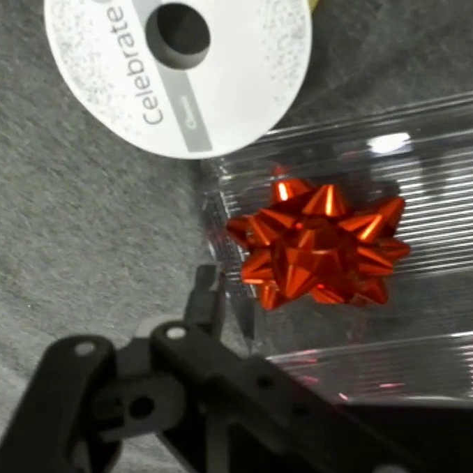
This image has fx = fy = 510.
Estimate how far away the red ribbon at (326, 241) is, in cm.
19.9
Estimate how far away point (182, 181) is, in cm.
20.9
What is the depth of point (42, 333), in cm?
26.6
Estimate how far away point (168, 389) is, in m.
0.112
